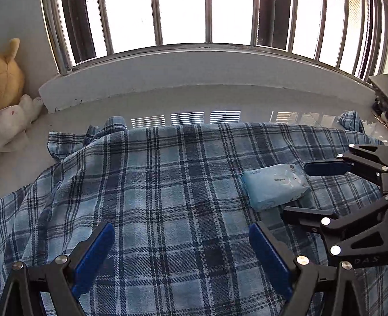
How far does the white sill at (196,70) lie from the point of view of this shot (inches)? 14.6
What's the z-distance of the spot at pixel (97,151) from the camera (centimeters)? 20.4
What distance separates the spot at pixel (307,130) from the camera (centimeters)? 25.6
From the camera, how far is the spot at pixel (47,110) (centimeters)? 36.6
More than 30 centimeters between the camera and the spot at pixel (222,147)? Nope
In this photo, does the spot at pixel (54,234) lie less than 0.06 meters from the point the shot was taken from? Nope
